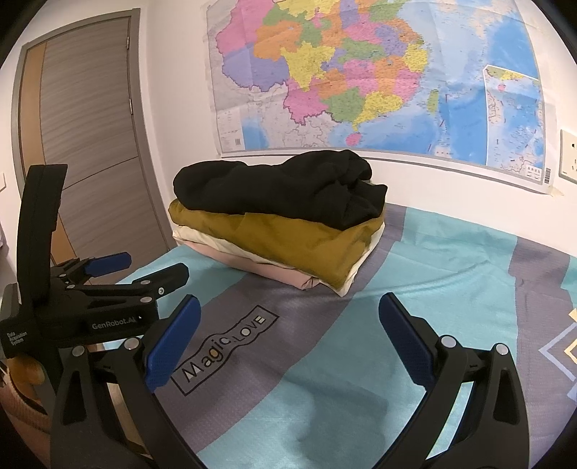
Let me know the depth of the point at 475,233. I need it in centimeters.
30.5 centimeters

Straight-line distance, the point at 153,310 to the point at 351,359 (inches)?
7.5 inches

